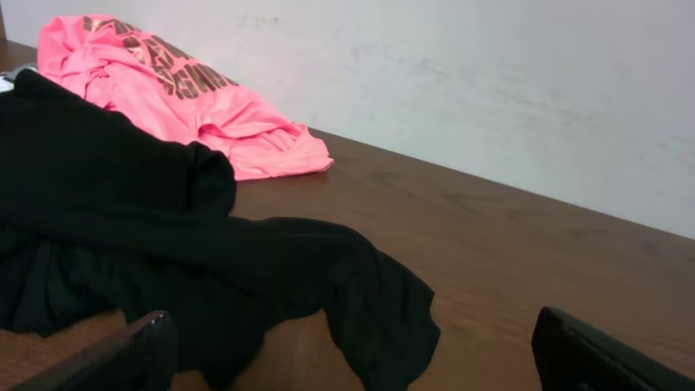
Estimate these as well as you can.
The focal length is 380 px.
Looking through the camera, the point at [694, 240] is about 670 millimetres away.
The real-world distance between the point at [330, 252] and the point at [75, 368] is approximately 246 millimetres.
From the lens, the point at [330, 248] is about 310 millimetres away.
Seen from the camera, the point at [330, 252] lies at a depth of 309 millimetres.
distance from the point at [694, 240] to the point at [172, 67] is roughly 925 millimetres
